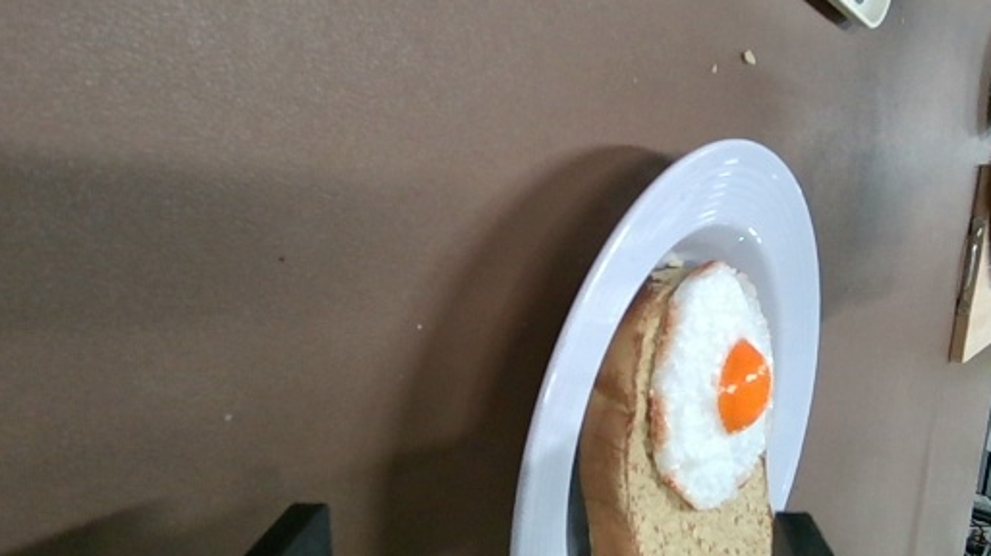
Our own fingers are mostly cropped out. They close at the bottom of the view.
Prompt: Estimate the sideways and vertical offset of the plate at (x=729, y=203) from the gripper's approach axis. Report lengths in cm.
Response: right by 6 cm, up by 8 cm

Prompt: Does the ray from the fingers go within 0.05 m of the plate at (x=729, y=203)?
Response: no

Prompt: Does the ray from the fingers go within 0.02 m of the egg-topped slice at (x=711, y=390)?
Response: no

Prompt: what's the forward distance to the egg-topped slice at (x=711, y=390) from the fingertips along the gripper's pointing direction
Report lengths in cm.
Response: 10 cm

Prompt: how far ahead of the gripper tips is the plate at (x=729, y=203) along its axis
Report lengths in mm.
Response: 114 mm

